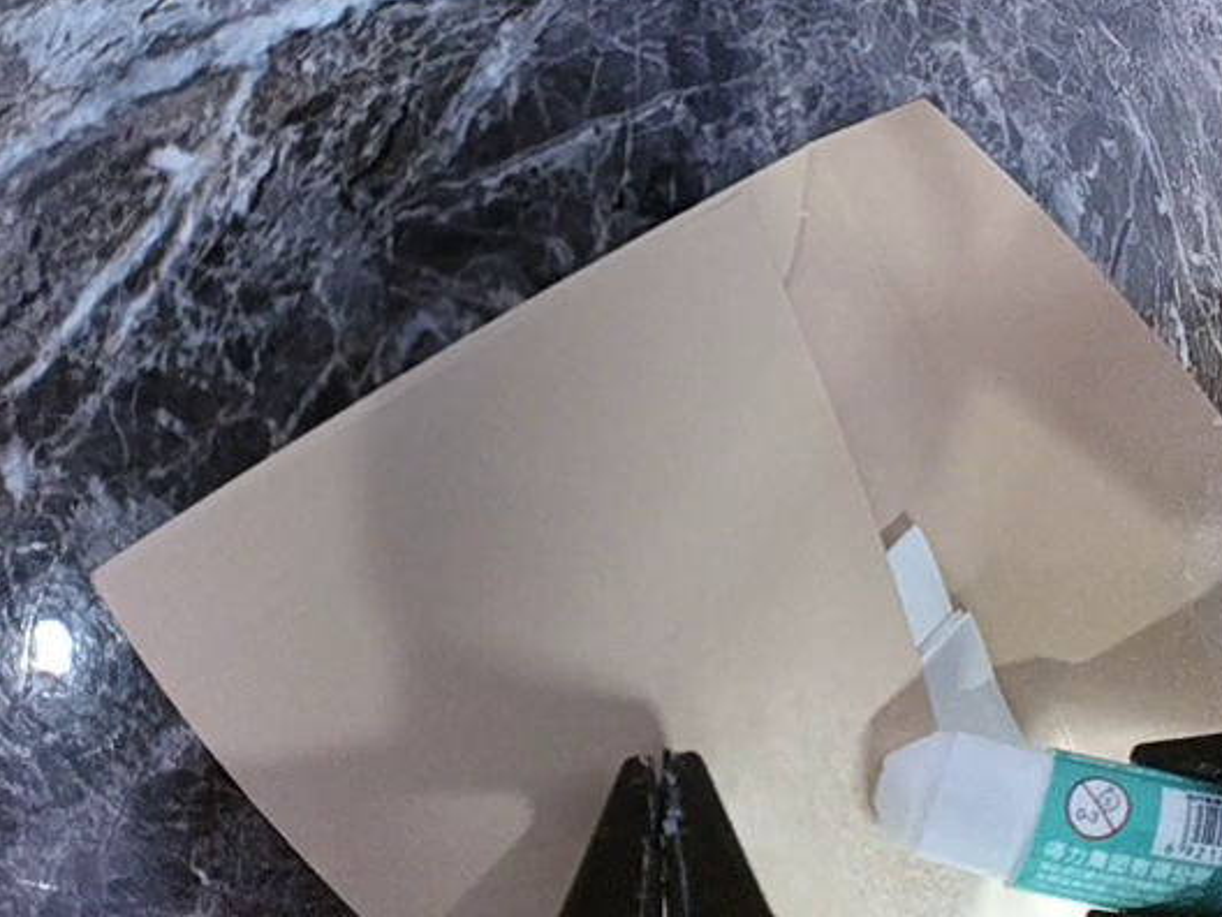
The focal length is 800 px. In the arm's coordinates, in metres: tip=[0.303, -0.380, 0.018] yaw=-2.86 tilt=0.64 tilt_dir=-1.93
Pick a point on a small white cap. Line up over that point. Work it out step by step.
Small white cap: pixel (959, 795)
Where the gripper would land: (648, 772)
Offset right in the image ≈ 0.040 m
Offset up in the image ≈ -0.006 m
Image right, in the arm's axes = (cos(yaw), sin(yaw)) = (cos(-2.86), sin(-2.86)) = (-0.961, -0.278)
Image up, in the arm's axes = (-sin(yaw), cos(yaw)) = (0.278, -0.961)
Move = offset right × image right + offset up × image up = 0.040 × (-0.961, -0.278) + (-0.006) × (0.278, -0.961) = (-0.040, -0.005) m
New position = tip + move = (0.303, -0.380) + (-0.040, -0.005) = (0.263, -0.385) m
Length of the move = √((-0.040)² + (-0.005)²) = 0.040 m
Already lined up (within 0.02 m)? 0.040 ≥ 0.02, so no
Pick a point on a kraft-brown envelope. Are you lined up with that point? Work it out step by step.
Kraft-brown envelope: pixel (584, 545)
Where the gripper would land: (648, 772)
Offset right in the image ≈ -0.009 m
Offset up in the image ≈ 0.033 m
Image right, in the arm's axes = (cos(yaw), sin(yaw)) = (cos(-2.86), sin(-2.86)) = (-0.961, -0.278)
Image up, in the arm's axes = (-sin(yaw), cos(yaw)) = (0.278, -0.961)
Move = offset right × image right + offset up × image up = -0.009 × (-0.961, -0.278) + 0.033 × (0.278, -0.961) = (0.018, -0.029) m
New position = tip + move = (0.303, -0.380) + (0.018, -0.029) = (0.321, -0.409) m
Length of the move = √(0.018² + (-0.029)²) = 0.034 m
Lined up (within 0.02 m)? 0.034 ≥ 0.02, so no
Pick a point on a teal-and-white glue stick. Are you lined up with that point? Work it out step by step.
Teal-and-white glue stick: pixel (1098, 834)
Where the gripper would land: (648, 772)
Offset right in the image ≈ 0.052 m
Offset up in the image ≈ -0.012 m
Image right, in the arm's axes = (cos(yaw), sin(yaw)) = (cos(-2.86), sin(-2.86)) = (-0.961, -0.278)
Image up, in the arm's axes = (-sin(yaw), cos(yaw)) = (0.278, -0.961)
Move = offset right × image right + offset up × image up = 0.052 × (-0.961, -0.278) + (-0.012) × (0.278, -0.961) = (-0.053, -0.003) m
New position = tip + move = (0.303, -0.380) + (-0.053, -0.003) = (0.250, -0.383) m
Length of the move = √((-0.053)² + (-0.003)²) = 0.053 m
Lined up (within 0.02 m)? 0.053 ≥ 0.02, so no
